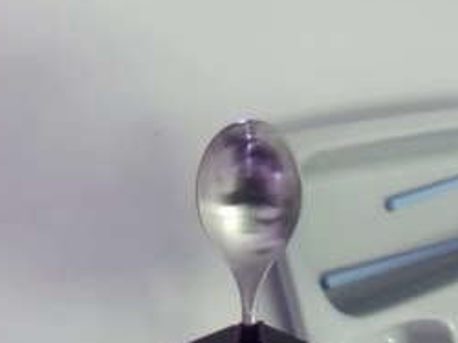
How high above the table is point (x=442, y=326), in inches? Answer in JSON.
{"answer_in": 1.5}

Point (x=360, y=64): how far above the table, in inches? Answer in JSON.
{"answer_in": 0.0}

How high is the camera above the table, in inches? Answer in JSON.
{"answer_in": 7.3}

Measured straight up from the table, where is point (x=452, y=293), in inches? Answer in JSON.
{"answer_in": 1.6}

